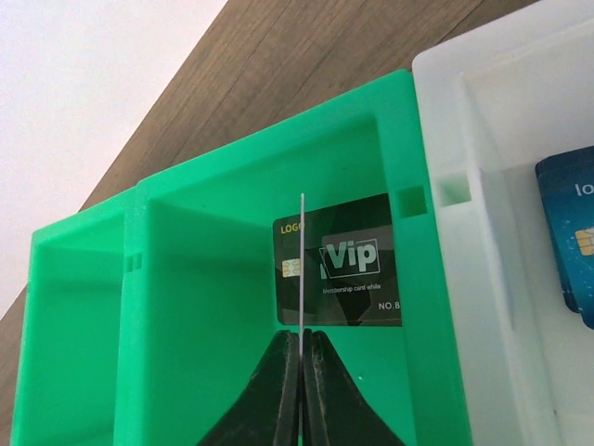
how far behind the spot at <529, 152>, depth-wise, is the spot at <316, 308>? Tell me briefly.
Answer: Roughly 4.5 cm farther from the camera.
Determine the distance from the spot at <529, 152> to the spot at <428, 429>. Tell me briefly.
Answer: approx 10.3 cm
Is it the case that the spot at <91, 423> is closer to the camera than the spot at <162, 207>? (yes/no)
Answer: No.
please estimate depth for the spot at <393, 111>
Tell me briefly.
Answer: I'd say 9.2 cm.
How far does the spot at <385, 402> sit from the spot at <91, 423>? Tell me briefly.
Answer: My estimate is 18.6 cm.
